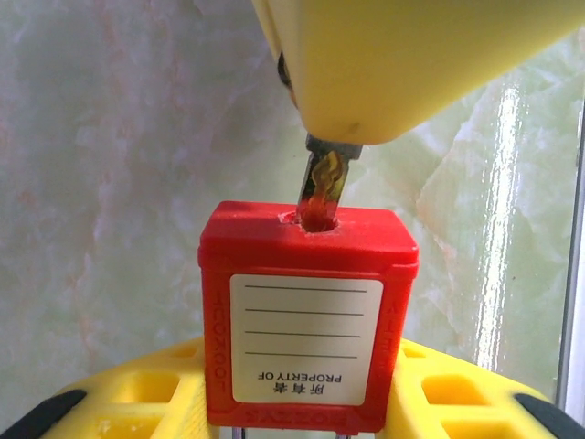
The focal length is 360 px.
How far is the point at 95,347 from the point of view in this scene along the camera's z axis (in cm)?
21.3

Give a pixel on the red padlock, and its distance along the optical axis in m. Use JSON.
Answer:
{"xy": [306, 320], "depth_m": 0.064}

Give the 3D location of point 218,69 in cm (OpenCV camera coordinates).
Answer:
(-4.3, -8.8, 21.0)

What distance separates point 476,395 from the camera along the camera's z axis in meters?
0.06

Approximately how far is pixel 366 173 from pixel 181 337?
5.44 inches

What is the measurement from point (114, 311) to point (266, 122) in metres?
0.14

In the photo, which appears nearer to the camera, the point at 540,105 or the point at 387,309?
the point at 387,309

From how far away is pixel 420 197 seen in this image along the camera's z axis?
0.608ft

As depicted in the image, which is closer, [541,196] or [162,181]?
[541,196]

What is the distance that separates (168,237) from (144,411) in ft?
0.53

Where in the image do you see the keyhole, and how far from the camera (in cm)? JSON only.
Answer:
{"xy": [315, 219], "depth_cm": 6.4}

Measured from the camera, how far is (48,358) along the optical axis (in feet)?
0.72

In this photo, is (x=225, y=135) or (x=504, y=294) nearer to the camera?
(x=504, y=294)

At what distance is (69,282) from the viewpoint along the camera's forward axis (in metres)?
0.22

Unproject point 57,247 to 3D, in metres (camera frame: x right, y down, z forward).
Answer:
(-0.147, 0.018, 0.222)

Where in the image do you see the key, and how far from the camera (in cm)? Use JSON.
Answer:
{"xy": [322, 178], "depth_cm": 6.3}

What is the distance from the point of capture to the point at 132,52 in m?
0.22

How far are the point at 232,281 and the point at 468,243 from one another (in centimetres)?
15.5

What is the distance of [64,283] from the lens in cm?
22.0

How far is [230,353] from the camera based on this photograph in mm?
67
